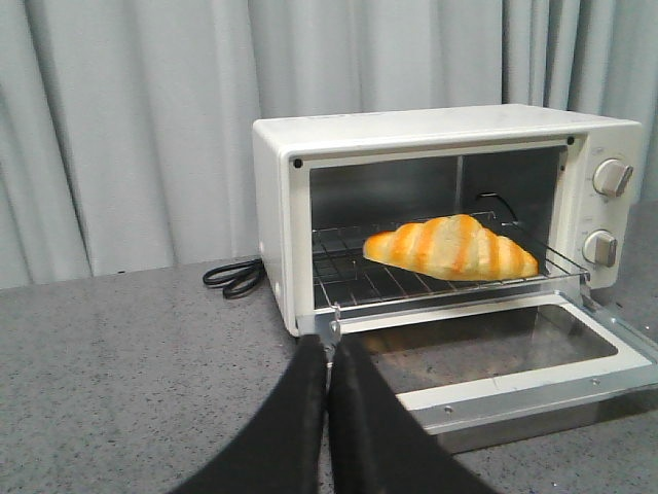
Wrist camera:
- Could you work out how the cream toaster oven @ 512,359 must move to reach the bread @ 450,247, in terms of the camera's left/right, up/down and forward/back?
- left: 2.3 inches; up: 4.0 inches; back: 0.7 inches
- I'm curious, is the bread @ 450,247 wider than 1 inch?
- yes
